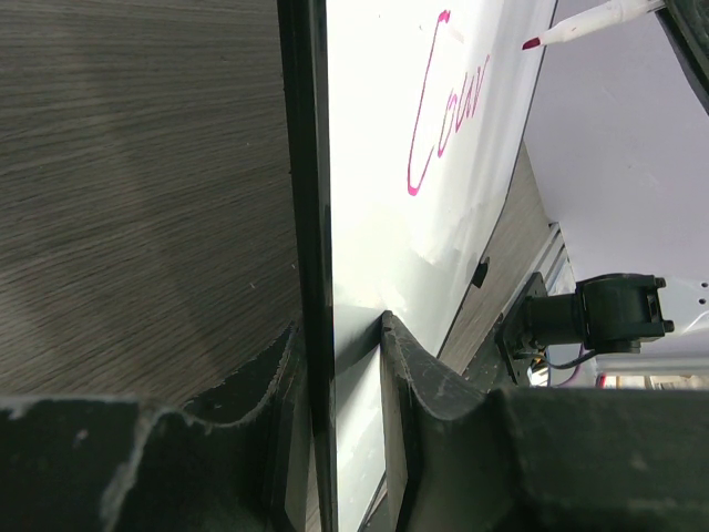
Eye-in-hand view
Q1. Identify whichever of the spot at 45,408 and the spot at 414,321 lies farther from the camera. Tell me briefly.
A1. The spot at 414,321 lies farther out.

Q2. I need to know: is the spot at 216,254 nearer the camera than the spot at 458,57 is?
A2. No

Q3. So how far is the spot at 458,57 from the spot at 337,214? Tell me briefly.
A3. The distance is about 0.085 metres.

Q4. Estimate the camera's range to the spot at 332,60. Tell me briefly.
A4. Estimated at 0.073 metres.

